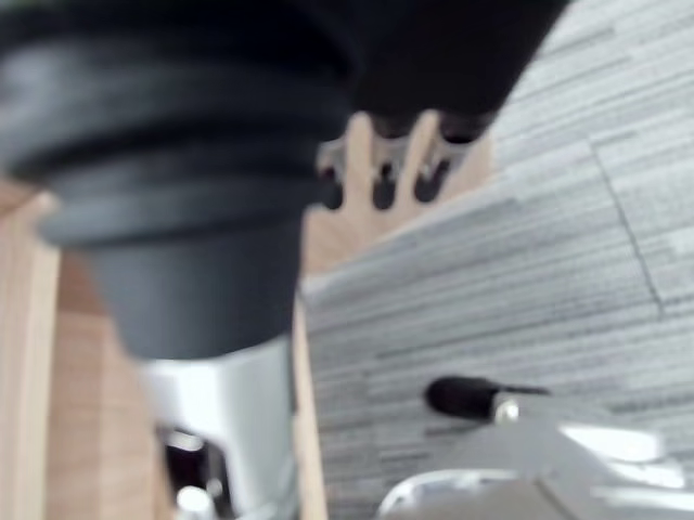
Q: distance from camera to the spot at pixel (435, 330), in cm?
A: 58.5 centimeters.
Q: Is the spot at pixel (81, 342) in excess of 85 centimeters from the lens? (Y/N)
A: N.
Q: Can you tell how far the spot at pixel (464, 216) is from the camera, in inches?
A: 24.1 inches.
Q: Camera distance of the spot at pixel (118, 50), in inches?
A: 1.5 inches.
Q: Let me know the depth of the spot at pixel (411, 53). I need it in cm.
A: 6.2 centimeters.
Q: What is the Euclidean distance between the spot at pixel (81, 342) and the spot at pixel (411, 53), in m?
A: 0.673 meters.
